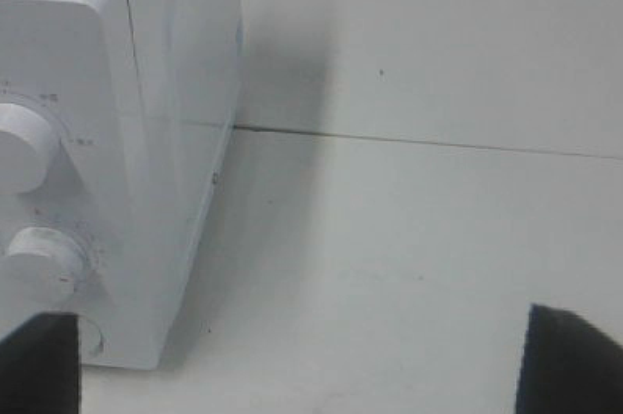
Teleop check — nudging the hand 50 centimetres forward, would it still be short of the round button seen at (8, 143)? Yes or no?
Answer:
No.
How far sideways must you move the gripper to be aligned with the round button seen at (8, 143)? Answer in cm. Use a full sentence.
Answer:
Taken left-right from the claw, the round button seen at (8, 143) is located 11.7 centimetres to the left.
